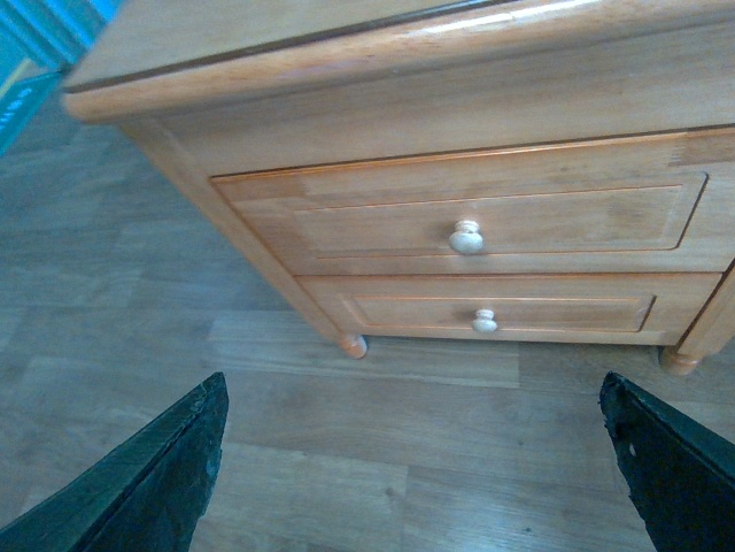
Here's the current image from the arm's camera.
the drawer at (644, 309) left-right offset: Right: 9.5 in
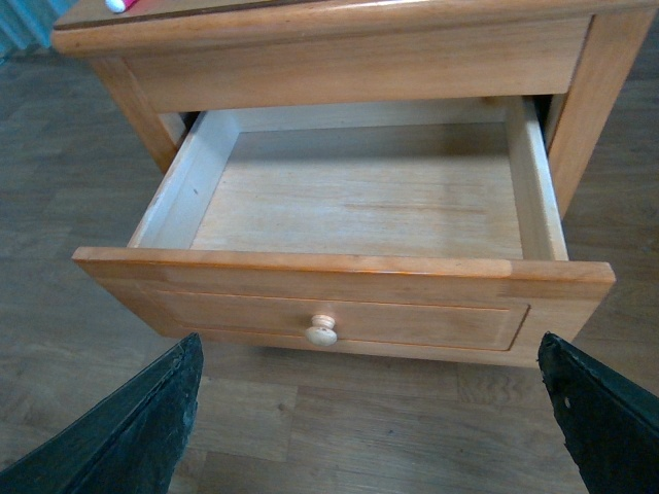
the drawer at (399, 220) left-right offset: Right: 2.4 in
